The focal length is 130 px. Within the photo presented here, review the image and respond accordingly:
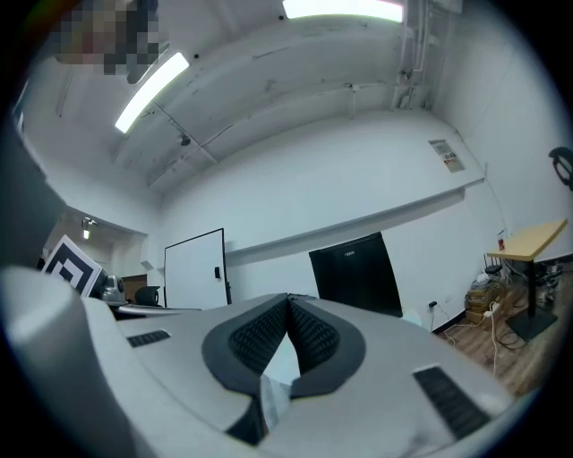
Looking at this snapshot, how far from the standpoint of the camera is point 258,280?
1.43 meters

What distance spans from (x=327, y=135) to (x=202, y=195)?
2.00 m

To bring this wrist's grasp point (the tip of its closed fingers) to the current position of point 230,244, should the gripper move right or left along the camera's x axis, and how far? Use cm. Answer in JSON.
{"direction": "left", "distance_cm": 64.2}

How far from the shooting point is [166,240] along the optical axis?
6.326 ft

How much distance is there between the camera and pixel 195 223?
5.793 feet

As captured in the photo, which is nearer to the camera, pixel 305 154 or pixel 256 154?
pixel 305 154

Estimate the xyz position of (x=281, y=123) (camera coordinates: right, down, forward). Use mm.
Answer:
(-81, -1507, 1673)

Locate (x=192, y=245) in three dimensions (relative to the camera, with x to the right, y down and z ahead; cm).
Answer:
(-116.0, 21.5, 144.7)

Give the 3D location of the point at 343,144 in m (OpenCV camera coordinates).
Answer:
(0.684, -1.019, 1.427)

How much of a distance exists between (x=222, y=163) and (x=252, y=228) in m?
1.37

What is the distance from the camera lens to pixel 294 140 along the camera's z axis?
1655 millimetres

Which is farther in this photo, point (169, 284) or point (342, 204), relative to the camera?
point (169, 284)

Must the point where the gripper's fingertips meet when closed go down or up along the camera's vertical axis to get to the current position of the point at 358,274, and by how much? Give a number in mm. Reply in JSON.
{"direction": "down", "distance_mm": 179}

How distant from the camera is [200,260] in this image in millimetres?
1348

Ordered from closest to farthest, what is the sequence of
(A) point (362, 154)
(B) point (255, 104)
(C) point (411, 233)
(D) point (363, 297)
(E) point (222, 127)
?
(D) point (363, 297)
(C) point (411, 233)
(A) point (362, 154)
(B) point (255, 104)
(E) point (222, 127)

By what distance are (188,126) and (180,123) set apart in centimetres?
13.2

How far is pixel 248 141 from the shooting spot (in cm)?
184.5

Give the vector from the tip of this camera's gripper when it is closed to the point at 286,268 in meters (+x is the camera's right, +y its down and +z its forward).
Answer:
(-0.005, 0.374, 1.271)

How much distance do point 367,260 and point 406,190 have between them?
1.07 metres

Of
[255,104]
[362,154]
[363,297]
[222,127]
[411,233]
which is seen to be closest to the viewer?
[363,297]

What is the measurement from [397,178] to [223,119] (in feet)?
7.79

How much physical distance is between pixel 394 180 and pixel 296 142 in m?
1.27

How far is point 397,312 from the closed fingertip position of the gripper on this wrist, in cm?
77.7

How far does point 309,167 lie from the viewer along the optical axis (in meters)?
1.46

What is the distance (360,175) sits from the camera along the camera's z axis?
1265 mm

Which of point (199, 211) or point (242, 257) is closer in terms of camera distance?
point (242, 257)

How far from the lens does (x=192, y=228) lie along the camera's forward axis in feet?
5.78
